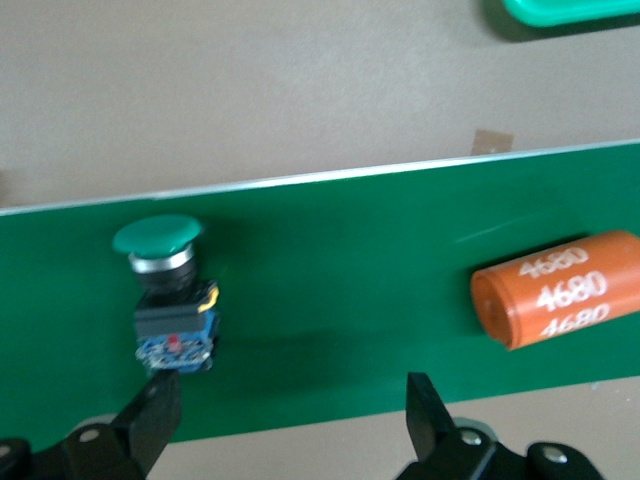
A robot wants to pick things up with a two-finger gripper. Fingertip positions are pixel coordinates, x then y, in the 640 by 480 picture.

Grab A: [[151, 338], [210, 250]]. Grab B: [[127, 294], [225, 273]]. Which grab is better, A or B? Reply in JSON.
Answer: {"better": "B", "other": "finger_hits_object"}

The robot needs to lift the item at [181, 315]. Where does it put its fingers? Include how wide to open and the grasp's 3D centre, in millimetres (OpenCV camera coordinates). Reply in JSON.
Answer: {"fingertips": [[124, 304], [234, 284]], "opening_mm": 60, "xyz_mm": [-77, 28, 207]}

